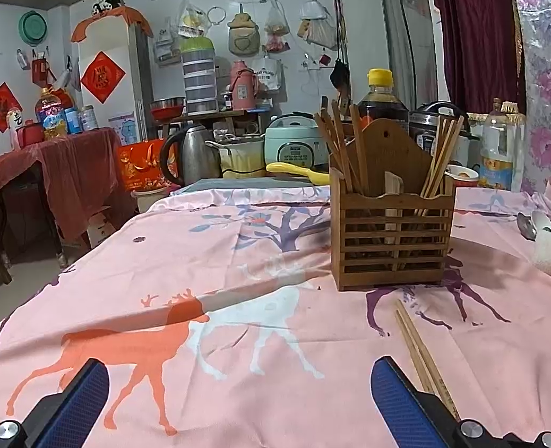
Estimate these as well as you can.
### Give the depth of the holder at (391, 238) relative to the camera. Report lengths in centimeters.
About 36.4 centimeters from the camera.

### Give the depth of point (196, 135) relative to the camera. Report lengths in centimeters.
About 109.5 centimeters from the camera.

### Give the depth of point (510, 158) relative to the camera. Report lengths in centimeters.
About 76.6 centimeters from the camera.

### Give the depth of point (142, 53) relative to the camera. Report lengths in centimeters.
About 228.3 centimeters from the camera.

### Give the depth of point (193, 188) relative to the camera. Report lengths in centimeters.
About 96.7 centimeters from the camera.

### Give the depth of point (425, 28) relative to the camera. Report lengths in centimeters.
About 197.8 centimeters from the camera.

